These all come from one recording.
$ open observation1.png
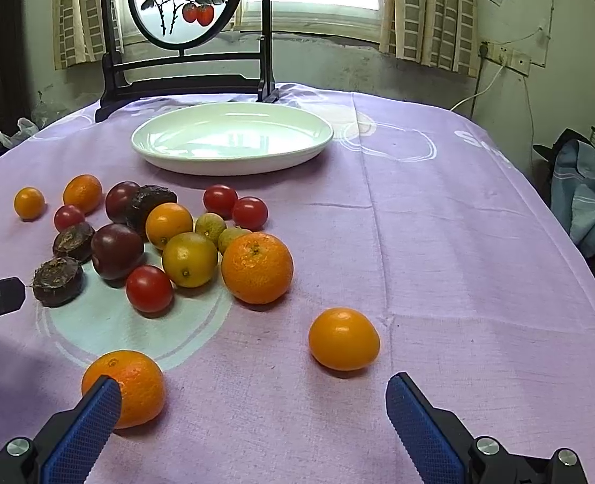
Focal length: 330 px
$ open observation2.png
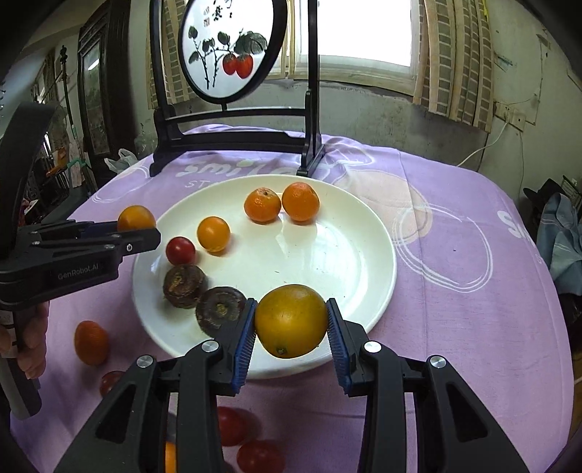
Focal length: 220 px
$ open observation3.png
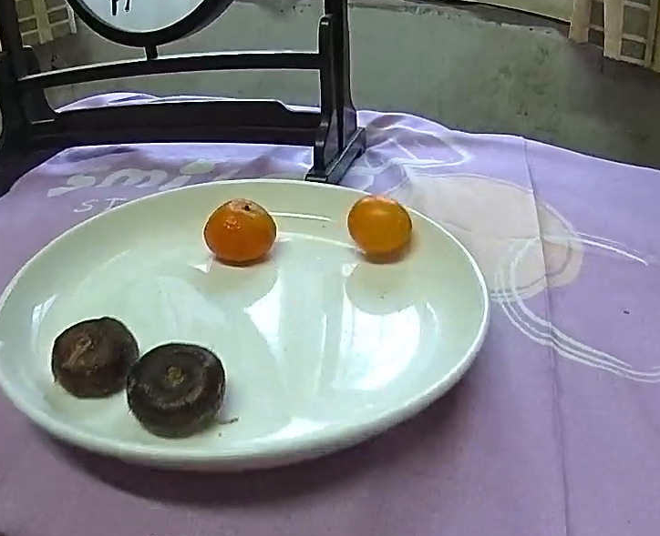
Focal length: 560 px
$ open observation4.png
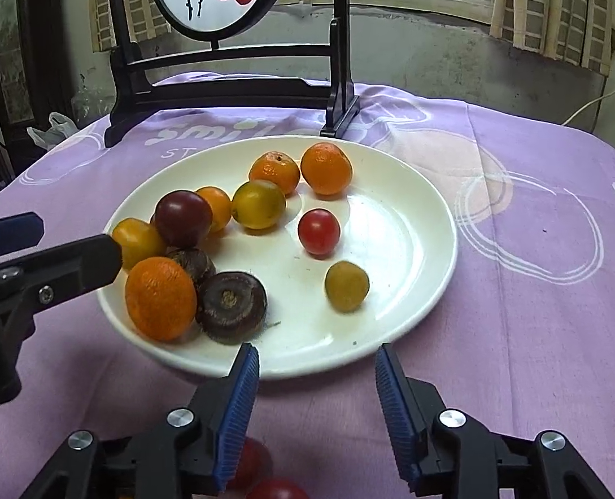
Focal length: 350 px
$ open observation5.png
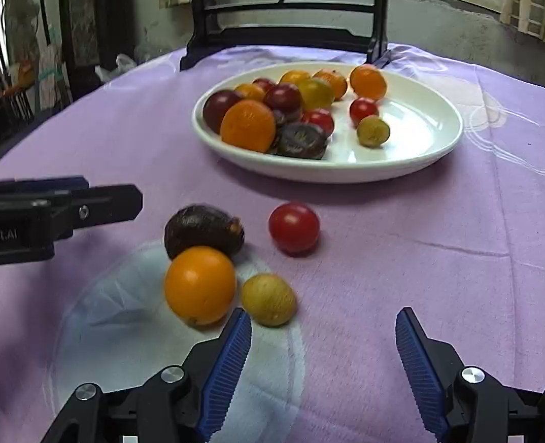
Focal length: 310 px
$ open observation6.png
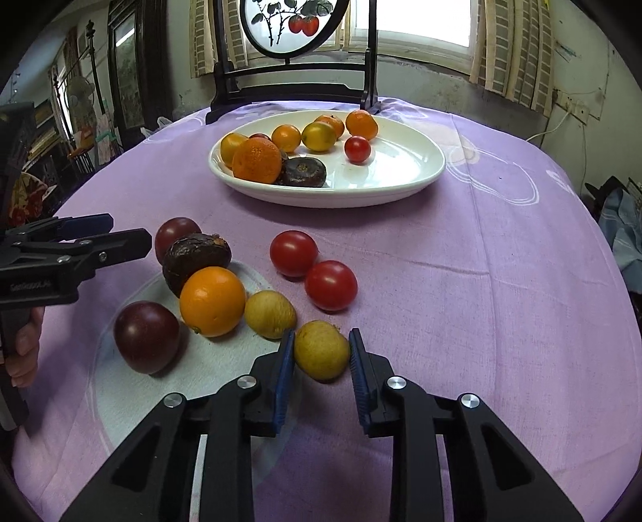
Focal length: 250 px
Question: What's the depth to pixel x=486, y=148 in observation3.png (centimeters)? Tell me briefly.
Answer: I'd estimate 51.9 cm.

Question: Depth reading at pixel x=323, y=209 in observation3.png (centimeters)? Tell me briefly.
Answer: It's about 37.5 cm away.

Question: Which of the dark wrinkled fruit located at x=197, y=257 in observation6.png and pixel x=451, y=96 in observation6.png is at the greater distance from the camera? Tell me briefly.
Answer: Pixel x=451, y=96 in observation6.png is farther.

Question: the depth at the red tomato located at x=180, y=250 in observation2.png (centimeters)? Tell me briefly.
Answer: Somewhere near 19.6 cm.

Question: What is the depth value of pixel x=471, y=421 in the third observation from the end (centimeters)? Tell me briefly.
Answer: Depth: 7.1 cm.

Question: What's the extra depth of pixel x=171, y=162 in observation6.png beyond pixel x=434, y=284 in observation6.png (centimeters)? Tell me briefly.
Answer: My estimate is 13.9 cm.

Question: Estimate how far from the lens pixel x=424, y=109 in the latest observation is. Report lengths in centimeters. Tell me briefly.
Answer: 41.0 cm from the camera.

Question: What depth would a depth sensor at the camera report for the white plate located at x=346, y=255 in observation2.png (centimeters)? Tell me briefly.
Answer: It's about 22.2 cm away.

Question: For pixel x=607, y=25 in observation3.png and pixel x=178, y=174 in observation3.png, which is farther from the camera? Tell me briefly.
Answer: pixel x=607, y=25 in observation3.png

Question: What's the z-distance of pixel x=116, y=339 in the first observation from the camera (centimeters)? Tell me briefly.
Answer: 17.4 cm, roughly.

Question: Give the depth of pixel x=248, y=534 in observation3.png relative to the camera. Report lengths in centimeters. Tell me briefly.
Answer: 18.7 cm, roughly.

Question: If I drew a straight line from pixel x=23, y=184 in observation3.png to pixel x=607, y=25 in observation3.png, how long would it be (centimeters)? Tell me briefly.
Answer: About 79.5 cm apart.

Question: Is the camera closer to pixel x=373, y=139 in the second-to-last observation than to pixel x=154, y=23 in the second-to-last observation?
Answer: Yes.

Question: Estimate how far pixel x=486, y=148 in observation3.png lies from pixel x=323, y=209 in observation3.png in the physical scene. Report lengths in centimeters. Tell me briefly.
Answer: About 22.4 cm apart.

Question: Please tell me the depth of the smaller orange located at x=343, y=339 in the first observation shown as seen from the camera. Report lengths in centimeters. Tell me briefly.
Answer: 16.1 cm, roughly.

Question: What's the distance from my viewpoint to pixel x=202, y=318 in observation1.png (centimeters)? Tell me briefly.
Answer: Roughly 19.6 cm.

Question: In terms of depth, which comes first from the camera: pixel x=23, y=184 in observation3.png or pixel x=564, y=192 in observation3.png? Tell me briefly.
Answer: Pixel x=564, y=192 in observation3.png, by the look of it.

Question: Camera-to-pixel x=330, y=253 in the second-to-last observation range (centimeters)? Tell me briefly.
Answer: It's 18.5 cm away.

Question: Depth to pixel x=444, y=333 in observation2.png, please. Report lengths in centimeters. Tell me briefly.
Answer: Roughly 15.6 cm.

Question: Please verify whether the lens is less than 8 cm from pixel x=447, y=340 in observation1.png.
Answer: No.

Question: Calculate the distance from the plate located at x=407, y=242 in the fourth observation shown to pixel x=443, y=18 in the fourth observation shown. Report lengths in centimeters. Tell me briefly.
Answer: About 85.7 cm, straight-line.

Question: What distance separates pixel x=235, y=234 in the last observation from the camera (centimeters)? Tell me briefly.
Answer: 18.7 cm.

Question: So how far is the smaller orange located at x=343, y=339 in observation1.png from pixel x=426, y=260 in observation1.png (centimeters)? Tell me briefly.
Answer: That's roughly 12.9 cm.

